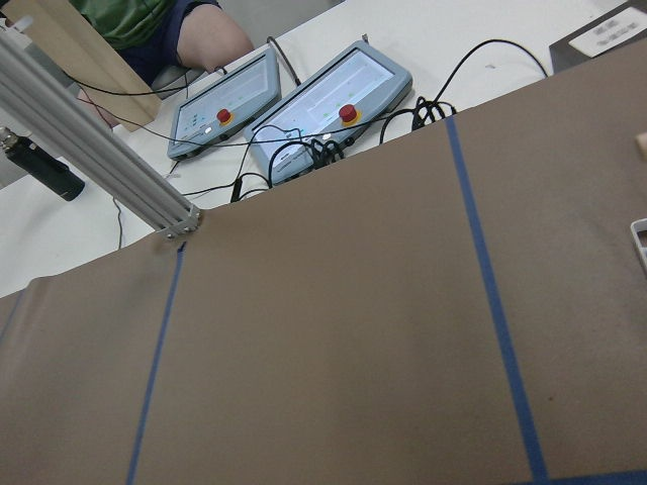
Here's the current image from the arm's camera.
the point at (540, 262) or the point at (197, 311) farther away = the point at (197, 311)
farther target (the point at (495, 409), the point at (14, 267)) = the point at (14, 267)
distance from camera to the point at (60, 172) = 47.8 inches
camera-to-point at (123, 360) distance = 23.5 inches
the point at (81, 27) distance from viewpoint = 45.1 inches
